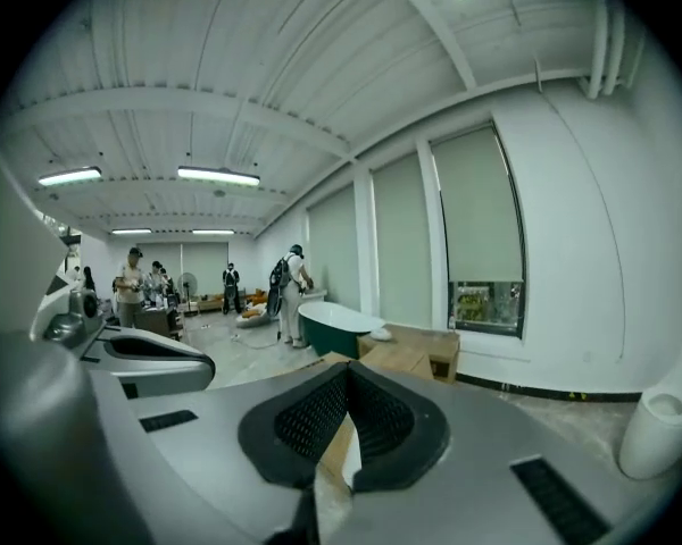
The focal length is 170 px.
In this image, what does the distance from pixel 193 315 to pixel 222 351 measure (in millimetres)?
3647

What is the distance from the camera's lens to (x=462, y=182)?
1.371m

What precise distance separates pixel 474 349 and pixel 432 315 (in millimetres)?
511

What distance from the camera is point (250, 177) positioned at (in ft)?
7.010

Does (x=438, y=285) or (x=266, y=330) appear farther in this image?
(x=266, y=330)

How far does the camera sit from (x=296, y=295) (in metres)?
2.374

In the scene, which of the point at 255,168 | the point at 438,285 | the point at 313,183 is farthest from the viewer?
the point at 313,183

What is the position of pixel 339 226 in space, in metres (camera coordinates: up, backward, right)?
(0.746, -2.743, -0.030)

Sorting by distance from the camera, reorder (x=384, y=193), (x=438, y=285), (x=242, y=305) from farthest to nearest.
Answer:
1. (x=242, y=305)
2. (x=384, y=193)
3. (x=438, y=285)

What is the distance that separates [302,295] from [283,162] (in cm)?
207.4

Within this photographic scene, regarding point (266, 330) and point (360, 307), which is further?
point (266, 330)

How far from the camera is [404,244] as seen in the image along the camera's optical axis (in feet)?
6.247

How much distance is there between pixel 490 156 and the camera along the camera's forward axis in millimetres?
1113

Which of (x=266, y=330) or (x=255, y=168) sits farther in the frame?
(x=266, y=330)

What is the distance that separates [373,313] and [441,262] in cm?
104.8

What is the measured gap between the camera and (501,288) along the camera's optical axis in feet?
3.949

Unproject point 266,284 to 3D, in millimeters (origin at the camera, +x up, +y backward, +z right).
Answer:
(-371, -5300, -2388)

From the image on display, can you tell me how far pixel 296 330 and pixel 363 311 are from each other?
3.303 ft

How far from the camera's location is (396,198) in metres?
1.946

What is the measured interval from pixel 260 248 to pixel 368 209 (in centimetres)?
465.7

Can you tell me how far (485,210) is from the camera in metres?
1.235

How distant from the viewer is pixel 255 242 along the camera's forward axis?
5925mm

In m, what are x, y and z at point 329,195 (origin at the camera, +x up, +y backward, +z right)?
(1.364, -2.932, -0.218)
